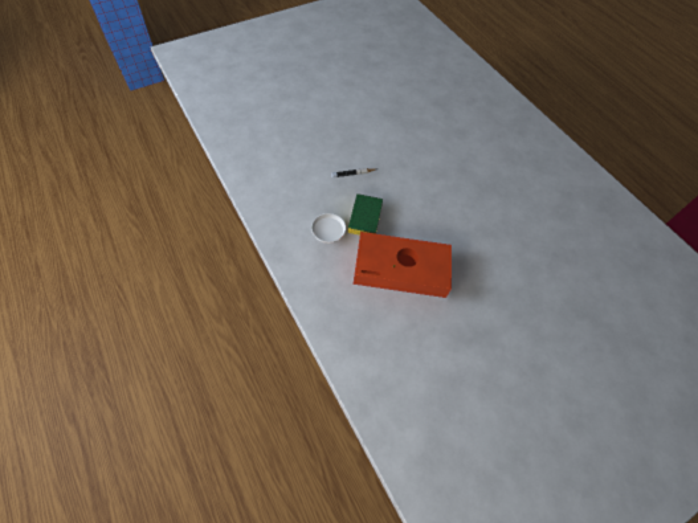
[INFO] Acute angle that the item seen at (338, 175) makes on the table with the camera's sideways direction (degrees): 12 deg
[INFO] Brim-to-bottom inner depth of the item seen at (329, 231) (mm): 12 mm
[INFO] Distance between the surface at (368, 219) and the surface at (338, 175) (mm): 165 mm
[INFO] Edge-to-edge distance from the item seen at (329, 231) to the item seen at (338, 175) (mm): 122 mm
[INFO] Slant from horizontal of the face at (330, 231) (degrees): 1 deg
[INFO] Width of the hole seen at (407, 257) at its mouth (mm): 49 mm
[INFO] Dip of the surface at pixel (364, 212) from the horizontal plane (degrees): 0 deg
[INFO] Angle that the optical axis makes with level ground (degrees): 61 deg
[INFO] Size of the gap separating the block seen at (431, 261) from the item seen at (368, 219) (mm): 16 mm
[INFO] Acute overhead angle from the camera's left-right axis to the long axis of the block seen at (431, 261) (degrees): 8 deg
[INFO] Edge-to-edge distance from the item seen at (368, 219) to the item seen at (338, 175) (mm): 78 mm
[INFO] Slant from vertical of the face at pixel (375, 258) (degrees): 90 deg
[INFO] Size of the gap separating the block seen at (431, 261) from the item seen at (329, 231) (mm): 38 mm
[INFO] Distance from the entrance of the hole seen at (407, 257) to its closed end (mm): 31 mm
